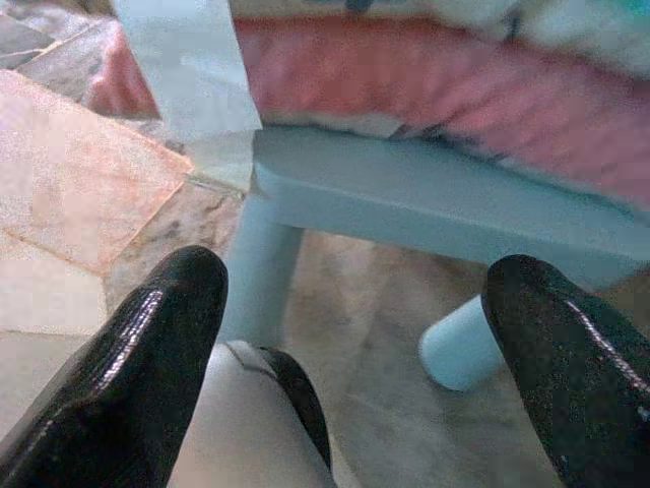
What depth does the camera see the point at [625, 245] at in centimetres? Use a full sentence.

The point at [625, 245] is at a depth of 27.0 cm.

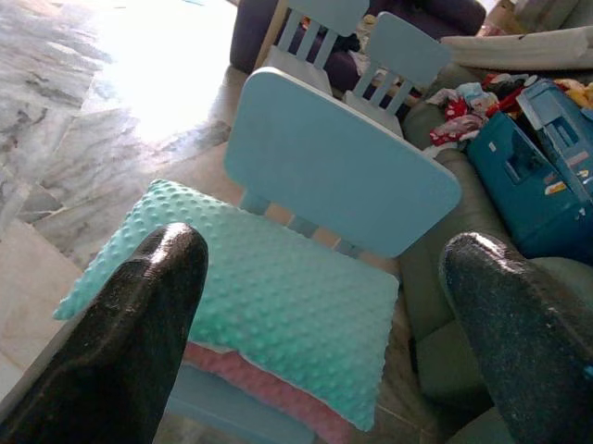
What depth does the camera see the pillow near [270, 295] at in centimetres? Use a full sentence.

The pillow near [270, 295] is at a depth of 49.1 cm.

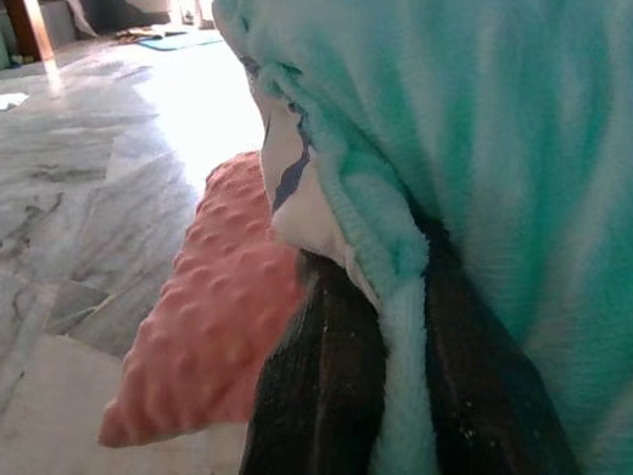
What depth does the camera see the pink dotted cushion near [214, 314] at in centimetres? Use a full sentence.

The pink dotted cushion near [214, 314] is at a depth of 23.1 cm.

